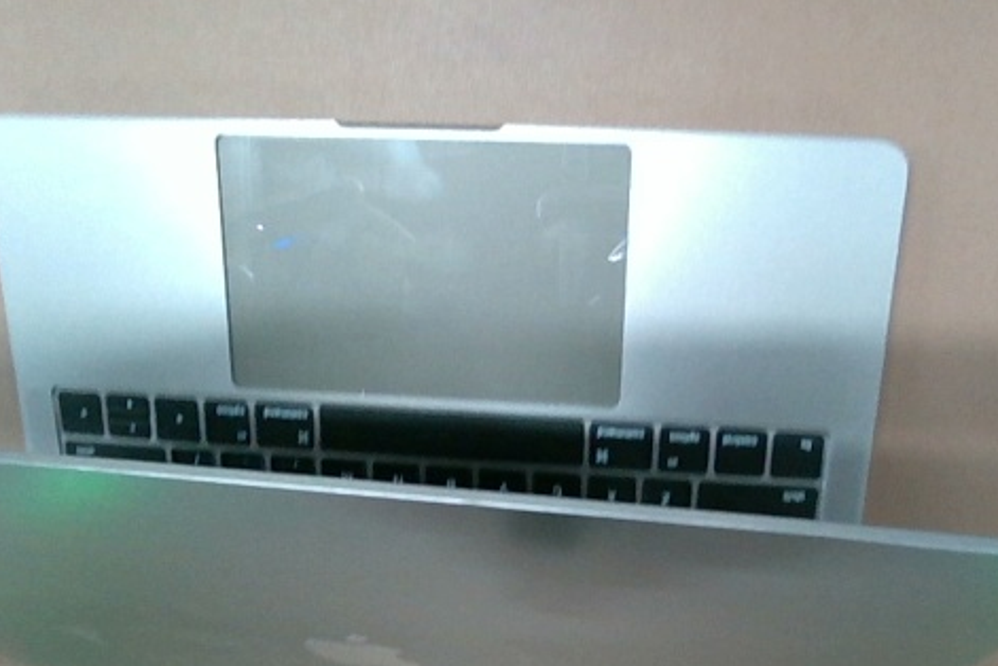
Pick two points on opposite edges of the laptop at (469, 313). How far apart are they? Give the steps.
Physical span: about 30.2 cm
Edge pixels: (5, 294), (885, 331)
Span in pixels = sqrt((885 - 5)^2 + (331 - 294)^2) = 881 px
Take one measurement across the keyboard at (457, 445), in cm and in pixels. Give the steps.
Physical span: about 27.2 cm
Edge pixels: (56, 411), (821, 476)
Span in pixels = sqrt((821 - 56)^2 + (476 - 411)^2) = 768 px
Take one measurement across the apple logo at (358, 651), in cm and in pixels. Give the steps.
Physical span: about 3.0 cm
Edge pixels: (305, 648), (398, 654)
Span in pixels = sqrt((398 - 305)^2 + (654 - 648)^2) = 93 px
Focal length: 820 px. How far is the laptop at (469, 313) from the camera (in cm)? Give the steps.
Depth = focal length * physical span / span in pixels = 820 * 30.2 / 881 = 28.1 cm
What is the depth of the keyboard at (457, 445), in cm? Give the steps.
Depth = focal length * physical span / span in pixels = 820 * 27.2 / 768 = 29.0 cm
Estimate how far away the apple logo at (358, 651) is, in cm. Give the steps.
Depth = focal length * physical span / span in pixels = 820 * 3.0 / 93 = 26.5 cm
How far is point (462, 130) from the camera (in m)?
0.258
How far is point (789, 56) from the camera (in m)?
0.250
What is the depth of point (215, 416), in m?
0.289
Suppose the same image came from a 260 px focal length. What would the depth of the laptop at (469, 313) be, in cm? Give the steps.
Depth = focal length * physical span / span in pixels = 260 * 30.2 / 881 = 8.9 cm
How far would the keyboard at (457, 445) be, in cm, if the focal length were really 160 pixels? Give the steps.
Depth = focal length * physical span / span in pixels = 160 * 27.2 / 768 = 5.7 cm
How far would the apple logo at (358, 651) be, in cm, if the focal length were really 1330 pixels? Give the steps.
Depth = focal length * physical span / span in pixels = 1330 * 3.0 / 93 = 42.9 cm
